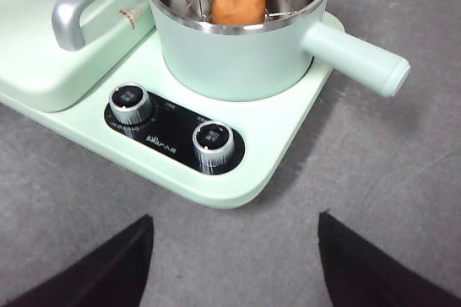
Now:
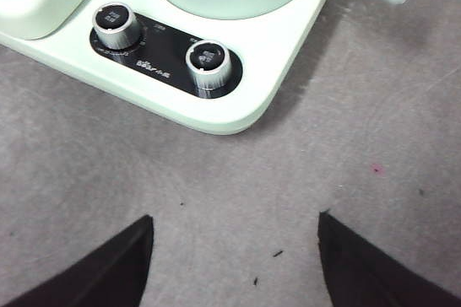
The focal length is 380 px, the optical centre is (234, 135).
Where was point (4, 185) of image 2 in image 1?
[6, 250]
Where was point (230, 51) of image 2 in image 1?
[234, 132]
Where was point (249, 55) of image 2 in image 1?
[252, 135]
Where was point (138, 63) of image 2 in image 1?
[148, 138]
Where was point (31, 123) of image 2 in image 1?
[39, 188]
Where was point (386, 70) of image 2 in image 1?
[379, 152]
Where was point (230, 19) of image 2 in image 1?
[235, 101]
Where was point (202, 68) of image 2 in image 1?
[206, 147]
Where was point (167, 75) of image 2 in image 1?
[174, 150]
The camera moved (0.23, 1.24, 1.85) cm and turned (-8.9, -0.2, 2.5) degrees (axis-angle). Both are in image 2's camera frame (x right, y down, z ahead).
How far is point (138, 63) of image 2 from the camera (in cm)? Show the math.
In image 1: (148, 138)
Lens distortion: small
Without the rotation = (148, 138) rotated by (8.9, 0.2, -2.5) degrees = (147, 82)
Parallax in y = 82 − 63 = 19 px
Pixels from centre = 82 − 135 = -53 px
Depth = (focal length × move down − pixels from centre × move ahead) / parallax = (380 × 1.24 − (-53) × 1.85) / 19 = (471.2 − (-98.05)) / 19 = 569.25 / 19 = 30.0 cm
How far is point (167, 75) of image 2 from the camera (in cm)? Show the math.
In image 1: (174, 150)
Lens distortion: small
Without the rotation = (174, 150) rotated by (8.9, 0.2, -2.5) degrees = (174, 93)
Parallax in y = 93 − 75 = 18 px
Pixels from centre = 93 − 135 = -42 px
Depth = (focal length × move down − pixels from centre × move ahead) / parallax = (380 × 1.24 − (-42) × 1.85) / 18 = (471.2 − (-77.7)) / 18 = 548.9 / 18 = 30.5 cm
